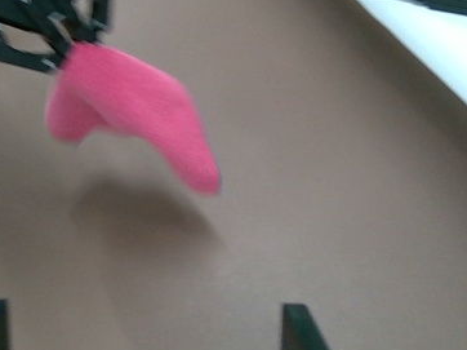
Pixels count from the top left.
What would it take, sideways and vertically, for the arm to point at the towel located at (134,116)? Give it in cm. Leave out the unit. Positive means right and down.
-2.9, -4.2

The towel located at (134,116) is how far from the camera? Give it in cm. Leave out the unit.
44.3

